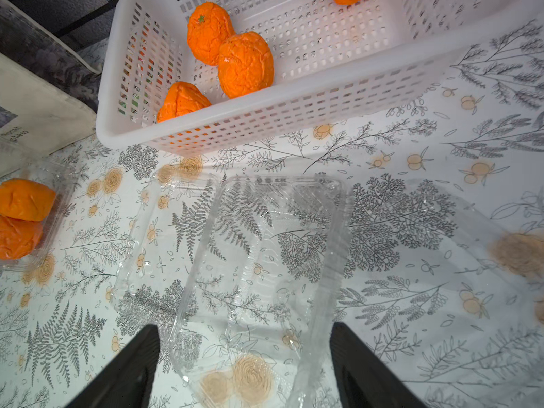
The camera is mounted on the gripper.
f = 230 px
tool tip to the white basket at (323, 36) along axis ... 28.4 centimetres.
fingertips to the container at (255, 311) ... 14.8 centimetres.
the orange at (246, 71) distance (gripper tips) ... 24.2 centimetres.
the white basket at (323, 36) vertical alignment error from the tool axis, hand camera ... 13.7 centimetres up.
lateral correction for the white basket at (323, 36) ... 10.1 centimetres to the right.
